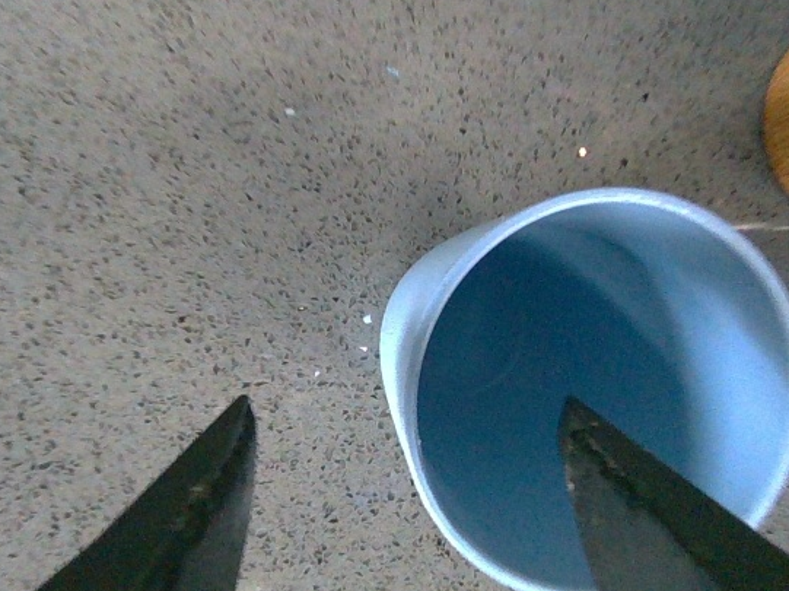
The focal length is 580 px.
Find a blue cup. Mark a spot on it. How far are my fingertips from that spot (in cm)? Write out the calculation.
Where the fingertips would meet: at (396, 417), depth ≈ 10.2 cm
Blue cup: at (619, 299), depth ≈ 14.8 cm
Forward = object depth - fingertip depth = 14.8 - 10.2 = 4.6 cm
Right of the fingertips ≈ 6.1 cm
Down from the fingertips ≈ -2.0 cm
Straight-line distance = √(forward² + right² + down²) = √(4.6² + 6.1² + (-2.0)²) = 7.9 cm
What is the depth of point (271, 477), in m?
0.203
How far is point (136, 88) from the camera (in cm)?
19.8
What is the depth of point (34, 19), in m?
0.196
